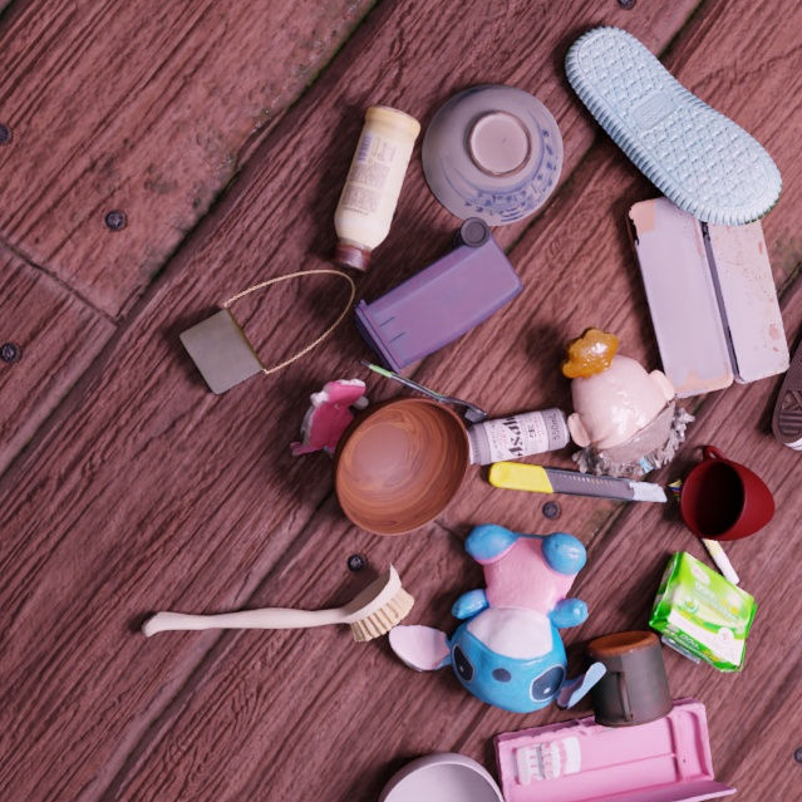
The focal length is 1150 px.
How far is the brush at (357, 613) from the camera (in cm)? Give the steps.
Edge pixels: (143, 634), (402, 582)
Physical span across the line of sight ≈ 26.7 cm
Span in the image = √((402 − 143)² + (634 − 582)²) = 264 px
Distance = focal length × physical span ÷ span in the image = 1150 × 26.7 ÷ 264 = 116.3 cm
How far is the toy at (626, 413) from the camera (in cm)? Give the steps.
Edge pixels: (613, 334), (613, 477)
Physical span across the line of sight ≈ 14.9 cm
Span in the image = 477 − 334 = 143 px
Distance = focal length × physical span ÷ span in the image = 1150 × 14.9 ÷ 143 = 119.8 cm
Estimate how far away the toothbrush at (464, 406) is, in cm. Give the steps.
Edge pixels: (364, 360), (482, 421)
Physical span across the line of sight ≈ 13.2 cm
Span in the image = √((482 − 364)² + (421 − 360)²) = 133 px
Distance = focal length × physical span ÷ span in the image = 1150 × 13.2 ÷ 133 = 114.1 cm
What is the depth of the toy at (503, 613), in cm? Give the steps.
Edge pixels: (397, 626), (576, 626)
Physical span across the line of sight ≈ 18.4 cm
Span in the image = 576 − 397 = 179 px
Distance = focal length × physical span ÷ span in the image = 1150 × 18.4 ÷ 179 = 118.2 cm
